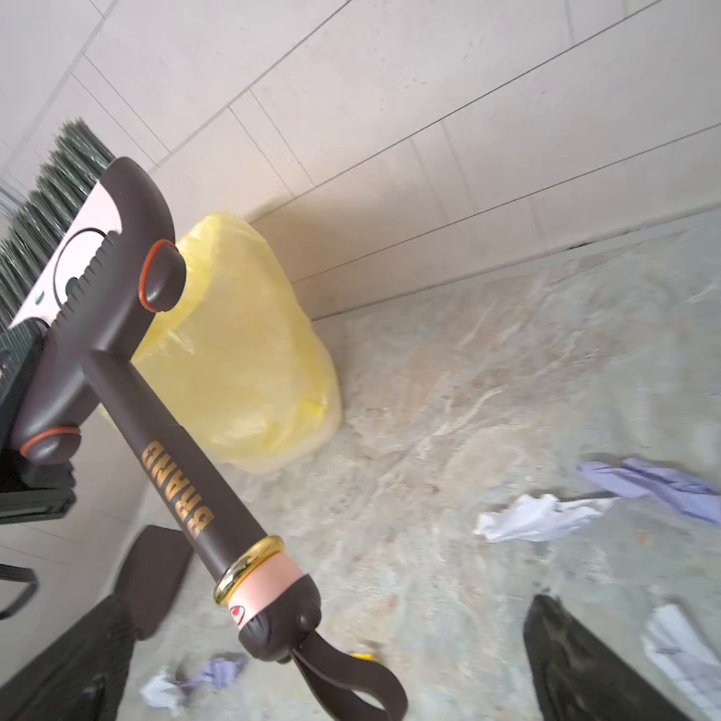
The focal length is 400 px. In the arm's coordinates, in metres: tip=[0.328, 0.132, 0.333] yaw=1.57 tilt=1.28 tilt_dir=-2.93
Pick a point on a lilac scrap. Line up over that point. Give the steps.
Lilac scrap: pixel (637, 479)
Going straight down, the gripper lands: below the image
Offset right in the image ≈ 0.108 m
Offset up in the image ≈ 0.138 m
Image right, in the arm's axes = (cos(yaw), sin(yaw)) = (cos(1.57), sin(1.57)) = (0.001, 1.000)
Image up, in the arm's axes = (-sin(yaw), cos(yaw)) = (-1.000, 0.001)
Move = offset right × image right + offset up × image up = 0.108 × (0.001, 1.000) + 0.138 × (-1.000, 0.001) = (-0.138, 0.108) m
Goal = tip + move = (0.328, 0.132) + (-0.138, 0.108) = (0.190, 0.240) m
Distance to move = √((-0.138)² + 0.108²) = 0.175 m
Lined up to begin with (within 0.02 m)? 0.175 ≥ 0.02, so no
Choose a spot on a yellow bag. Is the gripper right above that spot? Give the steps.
Yellow bag: pixel (232, 358)
Going straight down, the gripper lands: below the image
Offset right in the image ≈ -0.167 m
Offset up in the image ≈ 0.272 m
Image right, in the arm's axes = (cos(yaw), sin(yaw)) = (cos(1.57), sin(1.57)) = (0.001, 1.000)
Image up, in the arm's axes = (-sin(yaw), cos(yaw)) = (-1.000, 0.001)
Move = offset right × image right + offset up × image up = -0.167 × (0.001, 1.000) + 0.272 × (-1.000, 0.001) = (-0.272, -0.167) m
Goal = tip + move = (0.328, 0.132) + (-0.272, -0.167) = (0.056, -0.035) m
Distance to move = √((-0.272)² + (-0.167)²) = 0.319 m
Lined up (within 0.02 m)? 0.319 ≥ 0.02, so no
